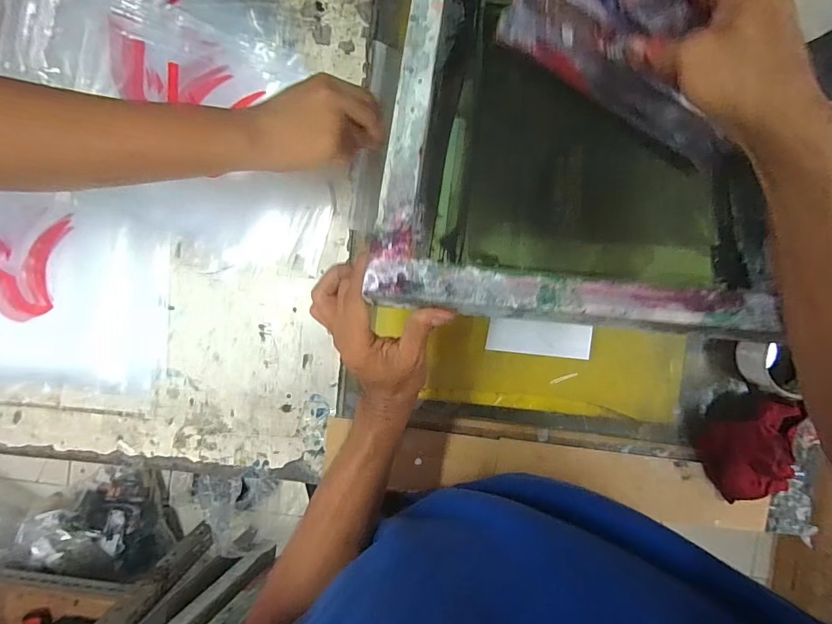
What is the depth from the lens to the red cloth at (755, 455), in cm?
49.4
